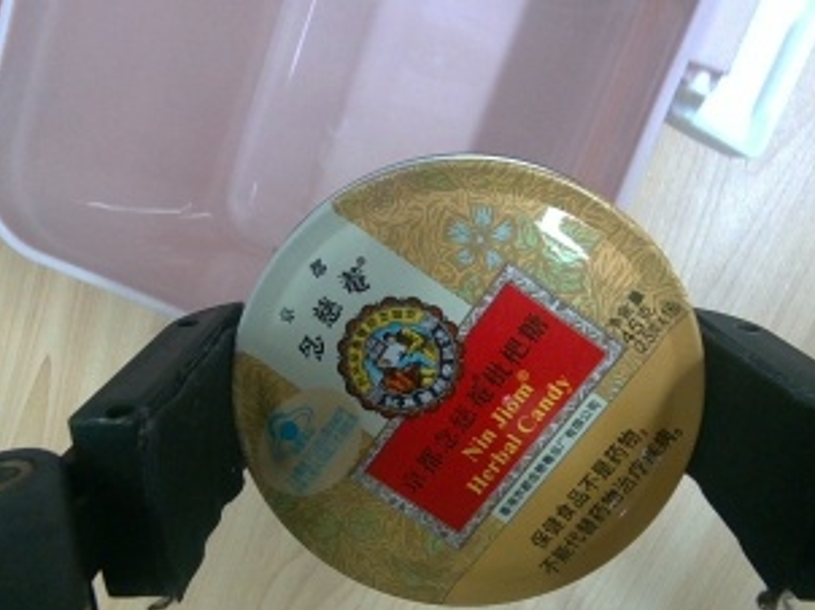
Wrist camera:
Does the round gold candy tin seen at (x=470, y=360) measure less than 3 cm from side to side?
A. Yes B. No
Answer:
B
